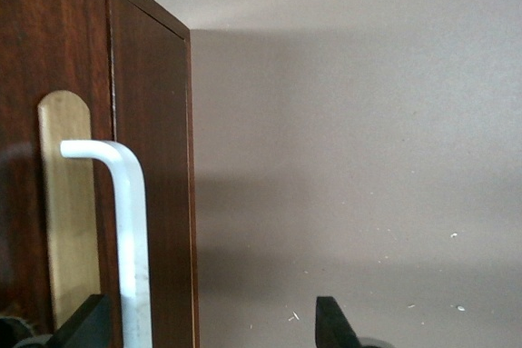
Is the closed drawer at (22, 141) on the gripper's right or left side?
Left, no doubt.
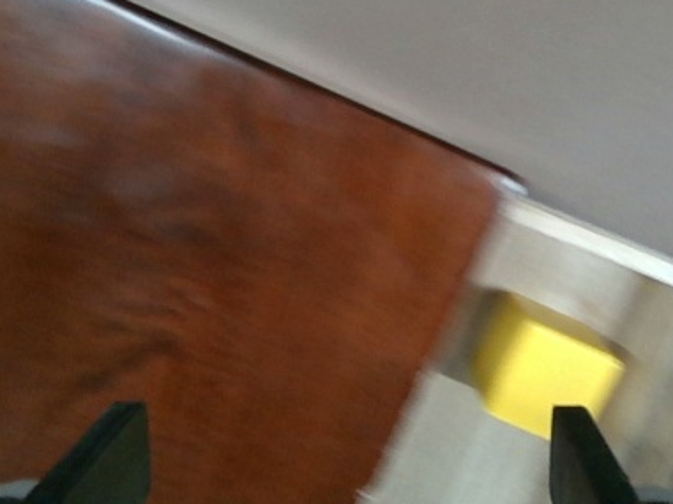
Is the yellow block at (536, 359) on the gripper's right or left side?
Right, no doubt.
